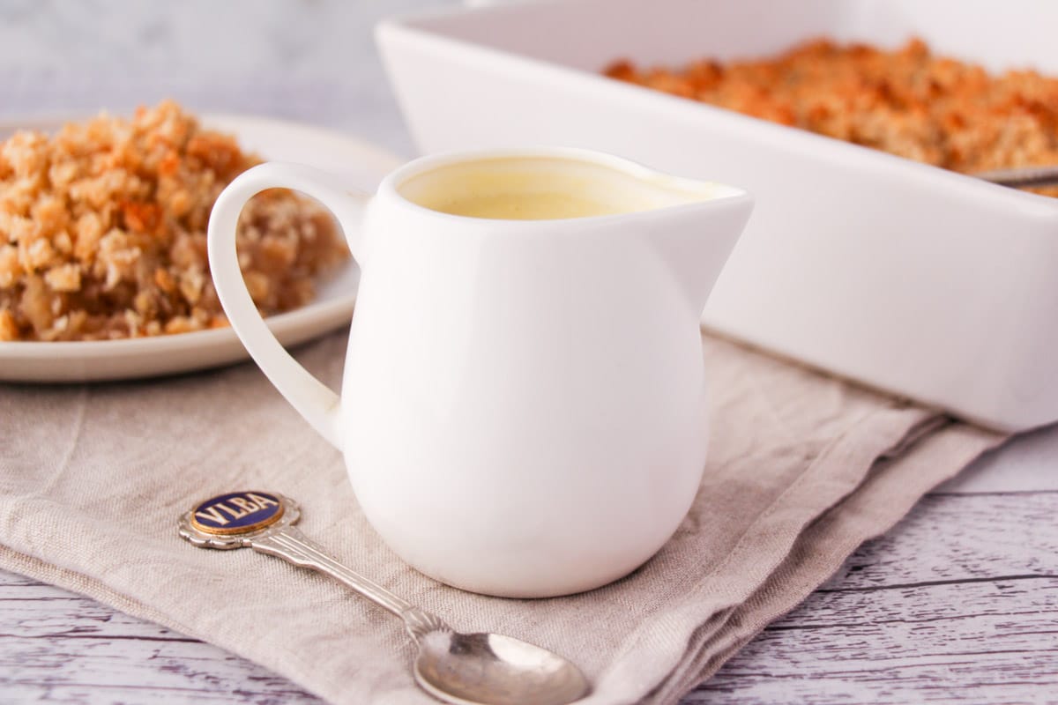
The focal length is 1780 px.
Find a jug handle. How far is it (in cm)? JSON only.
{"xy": [243, 303], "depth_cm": 35.4}
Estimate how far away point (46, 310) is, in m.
0.417
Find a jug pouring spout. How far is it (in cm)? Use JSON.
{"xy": [700, 236], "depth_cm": 32.7}
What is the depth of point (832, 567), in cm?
35.4
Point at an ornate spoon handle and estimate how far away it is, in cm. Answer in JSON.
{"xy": [290, 547], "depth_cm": 35.4}
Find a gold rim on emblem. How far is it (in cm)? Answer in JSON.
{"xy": [239, 529], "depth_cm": 35.9}
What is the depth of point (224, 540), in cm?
35.8
